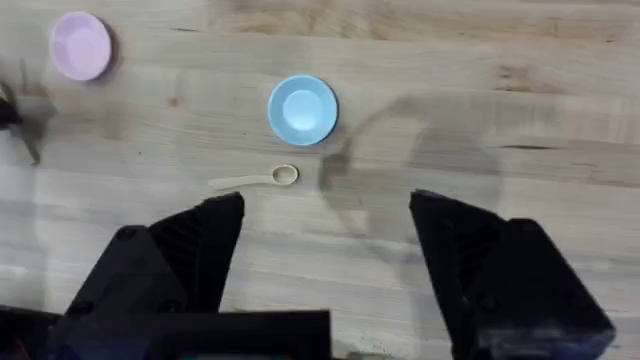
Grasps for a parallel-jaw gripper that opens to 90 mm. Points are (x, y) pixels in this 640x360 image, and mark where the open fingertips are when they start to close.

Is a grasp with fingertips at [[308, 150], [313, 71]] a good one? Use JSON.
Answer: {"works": true}

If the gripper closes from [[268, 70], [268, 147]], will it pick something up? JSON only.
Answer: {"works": false, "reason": "slips"}

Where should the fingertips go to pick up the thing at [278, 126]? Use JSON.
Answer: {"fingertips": [[293, 149], [314, 72]]}

